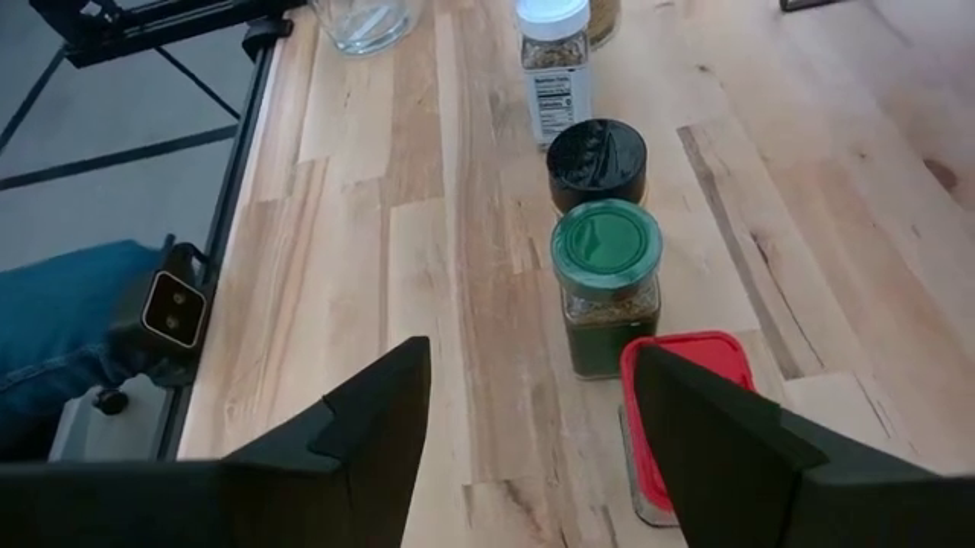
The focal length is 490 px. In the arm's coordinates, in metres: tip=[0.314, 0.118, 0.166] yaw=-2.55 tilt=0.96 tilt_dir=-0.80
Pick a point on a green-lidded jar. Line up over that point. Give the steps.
Green-lidded jar: at (607, 282)
Spot straight below the gripper: (594, 494)
Offset right in the image ≈ 0.019 m
Offset up in the image ≈ 0.060 m
Image right, in the arm's axes = (cos(yaw), sin(yaw)) = (cos(-2.55), sin(-2.55)) = (-0.830, -0.558)
Image up, in the arm's axes = (-sin(yaw), cos(yaw)) = (0.558, -0.830)
Move = offset right × image right + offset up × image up = 0.019 × (-0.830, -0.558) + 0.060 × (0.558, -0.830) = (0.018, -0.060) m
Target = tip + move = (0.314, 0.118) + (0.018, -0.060) = (0.332, 0.058) m
Distance to move = √(0.018² + (-0.060)²) = 0.063 m
Lined up before moving (within 0.02 m)? 0.063 ≥ 0.02, so no
